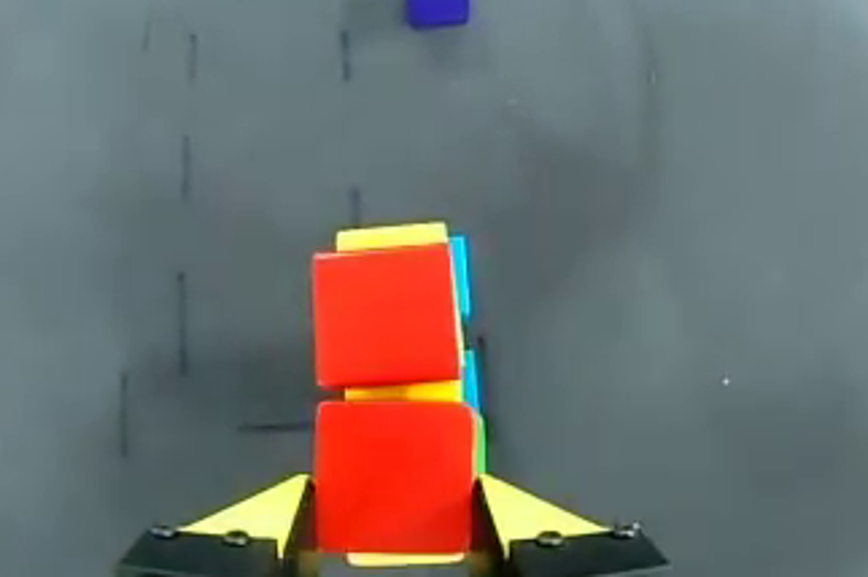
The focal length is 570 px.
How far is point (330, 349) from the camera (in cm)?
11.9
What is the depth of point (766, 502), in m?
0.201
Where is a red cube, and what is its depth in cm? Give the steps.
Location: (392, 467)
Edge pixels: (316, 476), (475, 480)
Size in pixels = √((475 - 316)² + (480 - 476)²) = 159 px
Real size ≈ 3.1 cm
Depth = focal length × real size / size in pixels = 570 × 3.1 / 159 = 11.1 cm
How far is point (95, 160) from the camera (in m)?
0.273
